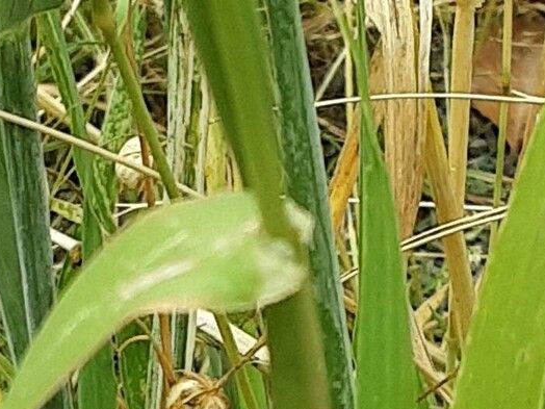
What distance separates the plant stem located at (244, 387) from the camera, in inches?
About 7.6 in.
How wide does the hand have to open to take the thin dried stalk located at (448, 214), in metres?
About 0.003 m.
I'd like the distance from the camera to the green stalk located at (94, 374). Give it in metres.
About 0.212 m.
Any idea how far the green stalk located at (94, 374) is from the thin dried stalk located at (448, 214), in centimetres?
About 5.2 cm.
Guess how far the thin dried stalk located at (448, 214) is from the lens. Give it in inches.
About 9.1 in.
